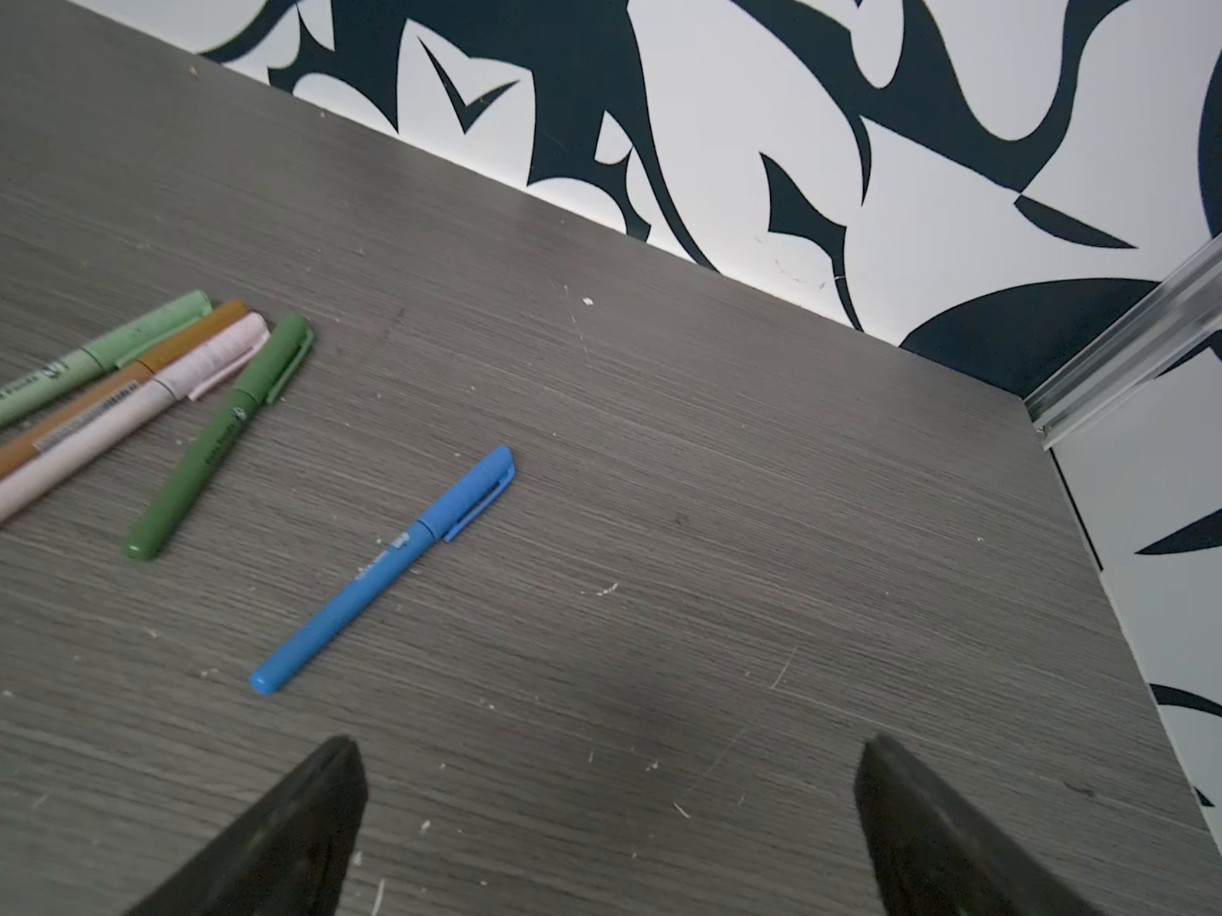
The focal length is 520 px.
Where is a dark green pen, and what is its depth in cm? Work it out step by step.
Position in the image: (274, 363)
Opposite edges: (136, 559), (306, 320)
Size in pixels = sqrt((306 - 136)^2 + (559 - 320)^2) = 293 px
Physical size ≈ 13.5 cm
Distance from the camera = focal length * physical size / size in pixels = 520 * 13.5 / 293 = 24.0 cm
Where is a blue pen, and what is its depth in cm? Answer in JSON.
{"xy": [464, 501], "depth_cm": 24.5}
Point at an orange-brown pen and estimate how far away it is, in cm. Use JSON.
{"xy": [121, 382], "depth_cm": 23.4}
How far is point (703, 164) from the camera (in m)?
0.438
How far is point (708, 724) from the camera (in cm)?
22.7
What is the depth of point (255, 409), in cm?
25.1
